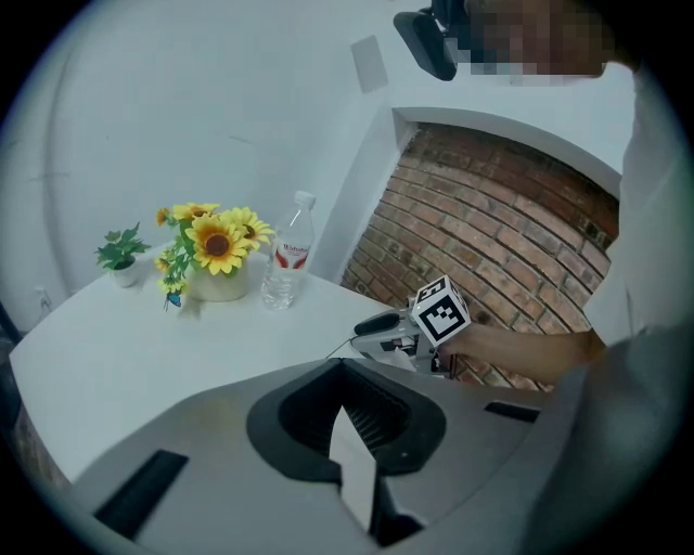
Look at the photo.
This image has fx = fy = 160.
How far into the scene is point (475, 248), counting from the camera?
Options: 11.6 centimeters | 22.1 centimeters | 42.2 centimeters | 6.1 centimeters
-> 42.2 centimeters
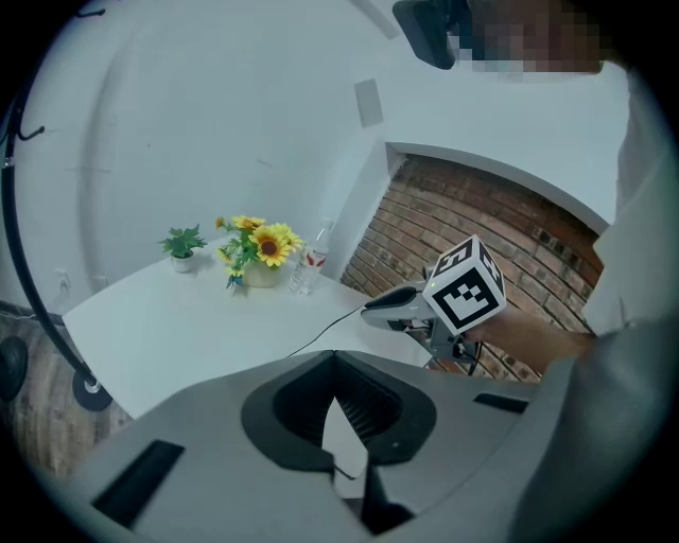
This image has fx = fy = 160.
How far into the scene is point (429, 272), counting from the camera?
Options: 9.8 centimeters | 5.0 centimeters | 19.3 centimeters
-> 19.3 centimeters
